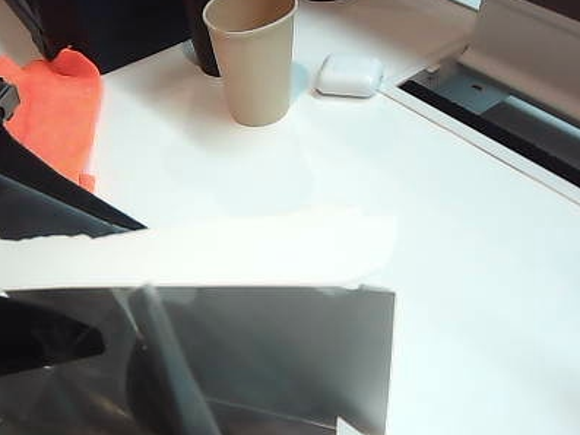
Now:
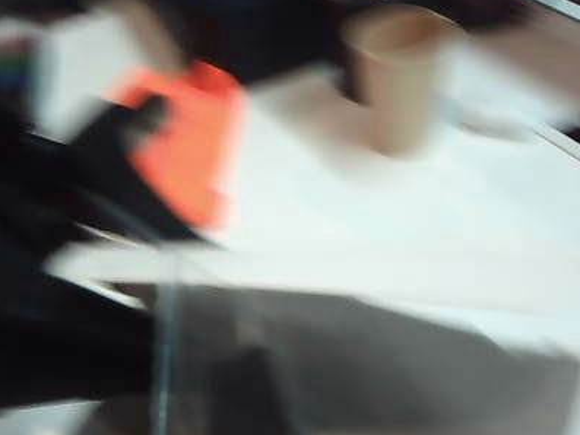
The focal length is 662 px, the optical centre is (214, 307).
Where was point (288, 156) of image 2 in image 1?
[151, 133]
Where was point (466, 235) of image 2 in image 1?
[323, 194]
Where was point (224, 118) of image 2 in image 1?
[84, 100]
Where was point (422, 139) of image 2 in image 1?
[276, 106]
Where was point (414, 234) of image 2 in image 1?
[276, 197]
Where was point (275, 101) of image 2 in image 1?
[134, 80]
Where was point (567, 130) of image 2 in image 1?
[407, 87]
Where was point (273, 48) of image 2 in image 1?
[126, 27]
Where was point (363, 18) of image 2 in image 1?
out of view
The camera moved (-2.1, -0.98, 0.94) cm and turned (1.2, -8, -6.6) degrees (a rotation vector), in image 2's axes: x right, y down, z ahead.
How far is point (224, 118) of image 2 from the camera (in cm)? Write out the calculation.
In image 1: (84, 100)
Lens distortion: small
With the camera's turn undone = (84, 100) rotated by (-1.2, 8, 6.6) degrees = (202, 110)
Shift in x = 202 − 224 = -22 px
Pixels from centre = 202 − 214 = -12 px
Depth = (focal length × move right − pixels from centre × move ahead) / shift = (662 × (-2.1) − (-12) × 0.94) / (-22) = (-1390.2 − (-11.28)) / (-22) = -1378.92 / (-22) = 62.7 cm
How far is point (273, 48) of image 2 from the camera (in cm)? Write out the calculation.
In image 1: (126, 27)
Lens distortion: small
With the camera's turn undone = (126, 27) rotated by (-1.2, 8, 6.6) degrees = (251, 42)
Shift in x = 251 − 273 = -22 px
Pixels from centre = 251 − 214 = 37 px
Depth = (focal length × move right − pixels from centre × move ahead) / shift = (662 × (-2.1) − 37 × 0.94) / (-22) = (-1390.2 − 34.78) / (-22) = -1424.98 / (-22) = 64.8 cm
